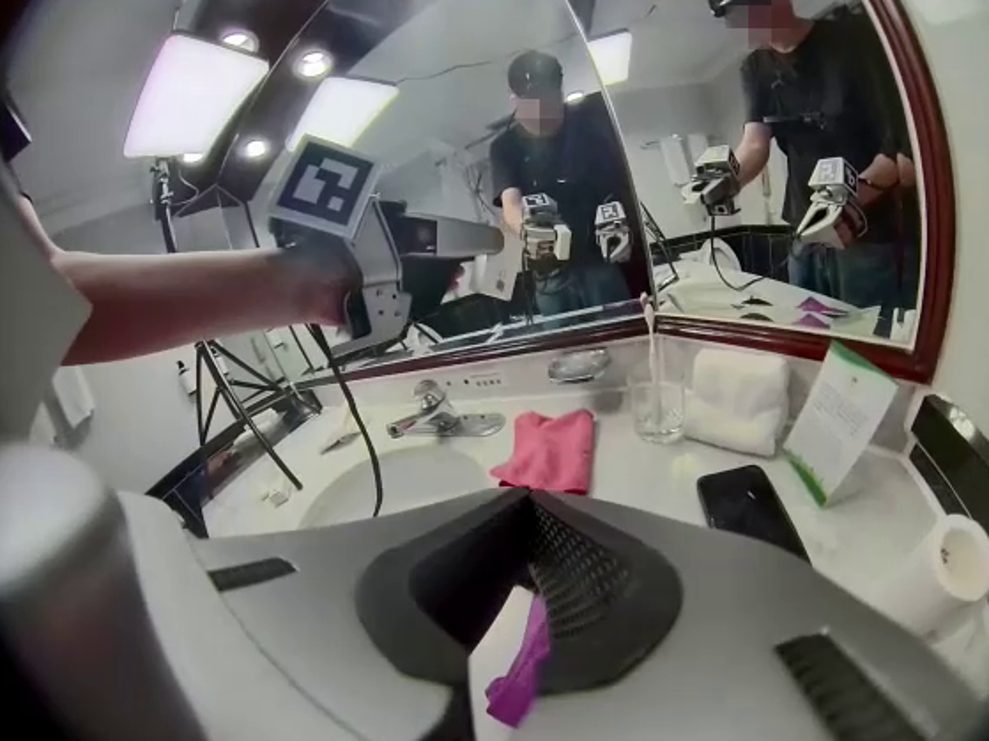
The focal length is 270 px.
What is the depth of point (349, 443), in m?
0.602
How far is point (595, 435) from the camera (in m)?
0.400
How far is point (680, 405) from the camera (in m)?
0.356
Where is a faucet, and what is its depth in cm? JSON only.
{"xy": [437, 418], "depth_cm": 51.1}
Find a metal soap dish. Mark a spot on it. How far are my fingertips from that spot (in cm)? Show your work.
Where the fingertips would meet: at (516, 477), depth ≈ 10.7 cm
Metal soap dish: at (575, 363), depth ≈ 45.5 cm
Ahead = object depth − fingertip depth = 45.5 − 10.7 = 34.8 cm
Right of the fingertips ≈ 8.1 cm
Down from the fingertips ≈ -3.5 cm
Straight-line distance = √(ahead² + right² + down²) = √(34.8² + 8.1² + (-3.5)²) = 35.9 cm
